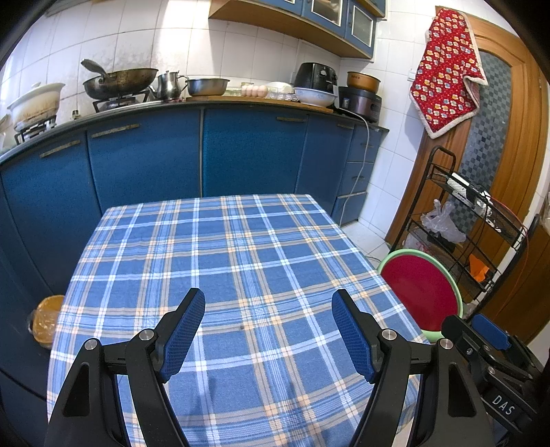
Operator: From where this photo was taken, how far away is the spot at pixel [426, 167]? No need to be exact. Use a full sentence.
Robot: Along the camera's viewing axis, the spot at pixel [426, 167] is 53 centimeters out.
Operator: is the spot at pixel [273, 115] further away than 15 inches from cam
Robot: Yes.
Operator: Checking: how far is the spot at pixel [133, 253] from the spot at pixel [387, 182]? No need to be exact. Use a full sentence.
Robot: The straight-line distance between the spot at pixel [133, 253] and the spot at pixel [387, 182] is 153 centimeters.
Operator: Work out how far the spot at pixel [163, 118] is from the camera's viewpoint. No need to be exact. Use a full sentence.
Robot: The estimated depth of the spot at pixel [163, 118] from the camera is 51 centimeters.
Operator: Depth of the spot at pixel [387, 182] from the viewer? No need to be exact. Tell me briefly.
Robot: The spot at pixel [387, 182] sits 132 centimeters from the camera.
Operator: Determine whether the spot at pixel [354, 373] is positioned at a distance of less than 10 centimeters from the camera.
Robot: No.
